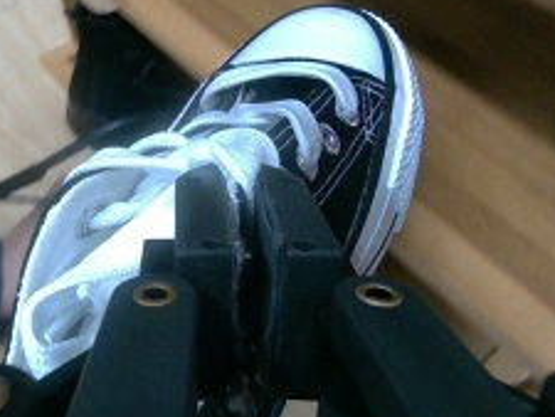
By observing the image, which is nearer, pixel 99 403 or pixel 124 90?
pixel 99 403

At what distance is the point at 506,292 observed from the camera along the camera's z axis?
0.21 m

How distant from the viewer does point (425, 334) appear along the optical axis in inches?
2.75

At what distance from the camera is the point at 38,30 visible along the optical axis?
1.696 ft

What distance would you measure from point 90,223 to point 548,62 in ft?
0.80

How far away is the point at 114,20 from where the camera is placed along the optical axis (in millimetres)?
361

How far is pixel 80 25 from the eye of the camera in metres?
0.35

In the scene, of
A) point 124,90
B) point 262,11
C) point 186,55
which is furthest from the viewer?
point 124,90

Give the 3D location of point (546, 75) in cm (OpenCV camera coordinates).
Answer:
(12.5, -6.4, 27.7)

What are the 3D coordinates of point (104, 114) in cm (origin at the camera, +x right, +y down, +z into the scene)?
(-13.4, -7.3, 39.9)

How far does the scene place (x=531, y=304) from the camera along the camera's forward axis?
210 mm

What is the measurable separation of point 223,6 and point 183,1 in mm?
21

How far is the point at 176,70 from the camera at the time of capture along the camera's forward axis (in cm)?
33.2

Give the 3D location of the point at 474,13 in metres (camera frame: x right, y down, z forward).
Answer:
(0.101, -0.102, 0.297)

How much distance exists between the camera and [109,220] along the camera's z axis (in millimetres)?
131

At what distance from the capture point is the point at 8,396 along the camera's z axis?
5.4 centimetres

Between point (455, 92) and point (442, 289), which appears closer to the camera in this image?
point (442, 289)

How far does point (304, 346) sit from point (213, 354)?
0.046 ft

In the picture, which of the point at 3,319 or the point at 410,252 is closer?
the point at 410,252

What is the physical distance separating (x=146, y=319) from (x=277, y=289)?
2.3 centimetres

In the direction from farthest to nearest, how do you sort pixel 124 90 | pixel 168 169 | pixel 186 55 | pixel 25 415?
pixel 124 90 → pixel 186 55 → pixel 168 169 → pixel 25 415

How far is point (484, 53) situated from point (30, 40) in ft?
1.40
